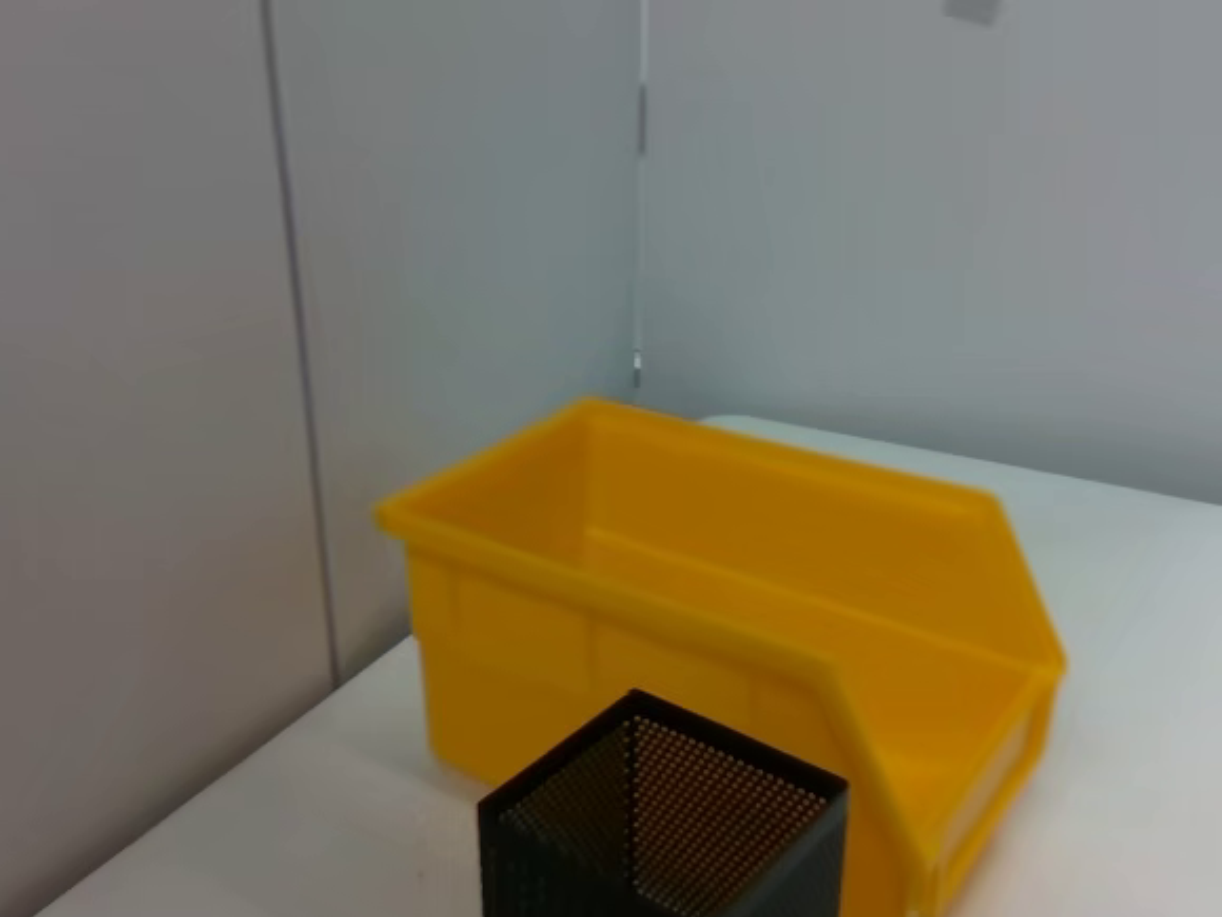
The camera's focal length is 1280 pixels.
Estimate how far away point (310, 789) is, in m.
0.512
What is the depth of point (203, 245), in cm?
46.0
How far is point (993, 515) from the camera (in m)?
0.464
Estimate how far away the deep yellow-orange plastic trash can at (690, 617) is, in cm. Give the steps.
Real span: about 24.8 cm
Endpoints: (404, 492), (1031, 767)
Apparent span = sqrt((1031 - 404)^2 + (767 - 492)^2) = 685 px
Depth = focal length * real span / apparent span = 1280 * 24.8 / 685 = 46.3 cm
